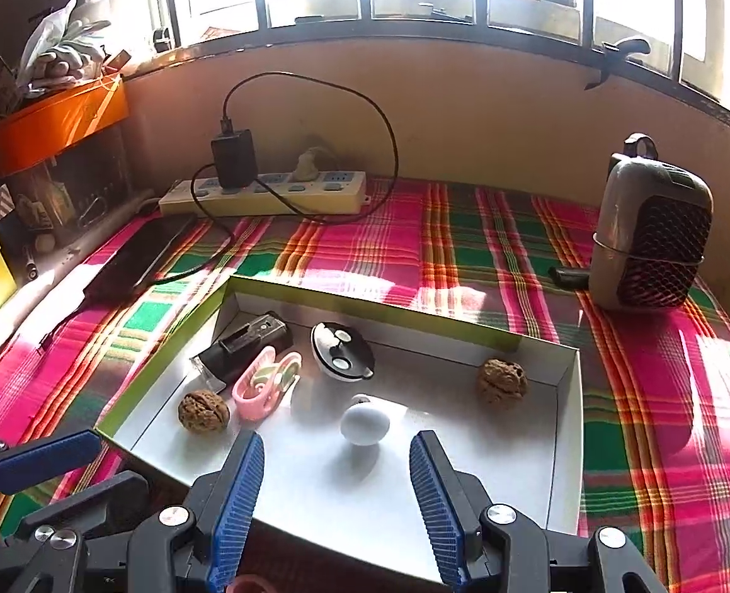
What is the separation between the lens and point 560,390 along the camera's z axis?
0.22 meters

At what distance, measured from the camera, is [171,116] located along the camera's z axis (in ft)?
1.64

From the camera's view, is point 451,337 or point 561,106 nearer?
point 451,337

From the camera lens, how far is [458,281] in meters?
0.32

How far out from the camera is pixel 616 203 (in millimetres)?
246

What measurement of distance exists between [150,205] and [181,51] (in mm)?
245

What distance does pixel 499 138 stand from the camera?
17.99 inches

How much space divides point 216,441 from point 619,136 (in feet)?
1.85

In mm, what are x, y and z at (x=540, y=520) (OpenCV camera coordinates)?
(93, 110, 160)

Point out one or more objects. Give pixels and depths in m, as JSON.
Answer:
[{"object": "walnut", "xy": [203, 411], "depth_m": 0.190}, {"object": "small heater", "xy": [647, 237], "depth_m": 0.238}, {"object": "pink clip", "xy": [267, 384], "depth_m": 0.211}, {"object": "white knob", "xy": [364, 422], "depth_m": 0.189}, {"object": "power strip", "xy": [262, 197], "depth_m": 0.422}, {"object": "black oval fob", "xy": [342, 352], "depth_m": 0.231}]

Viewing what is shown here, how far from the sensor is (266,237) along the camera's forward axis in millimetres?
390

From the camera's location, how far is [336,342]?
0.769ft

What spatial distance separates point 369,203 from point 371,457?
1.043 feet

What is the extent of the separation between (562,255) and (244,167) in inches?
14.53

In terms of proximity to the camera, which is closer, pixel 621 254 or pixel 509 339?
pixel 509 339

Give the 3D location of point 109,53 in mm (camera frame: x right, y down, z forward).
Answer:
(-345, -365, 381)

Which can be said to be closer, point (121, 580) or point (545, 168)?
point (121, 580)

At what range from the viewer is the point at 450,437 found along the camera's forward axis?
203mm
